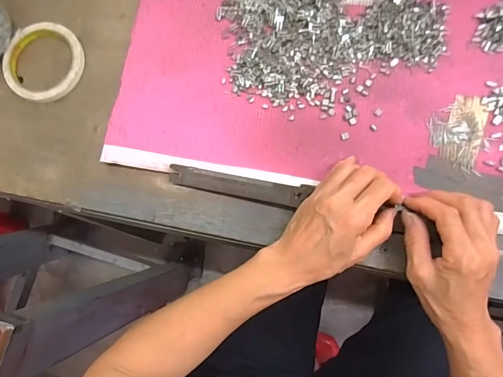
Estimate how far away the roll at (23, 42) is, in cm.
42.4
